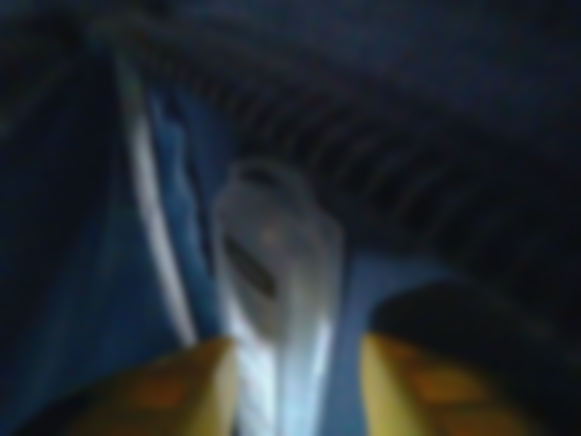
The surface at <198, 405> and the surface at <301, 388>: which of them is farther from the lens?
the surface at <301, 388>
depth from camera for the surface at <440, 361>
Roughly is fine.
approximately 7 cm
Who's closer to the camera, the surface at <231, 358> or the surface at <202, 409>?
the surface at <202, 409>
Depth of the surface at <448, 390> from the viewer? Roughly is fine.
approximately 7 cm
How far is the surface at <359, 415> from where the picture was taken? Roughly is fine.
approximately 11 cm
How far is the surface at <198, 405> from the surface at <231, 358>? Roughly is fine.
approximately 3 cm
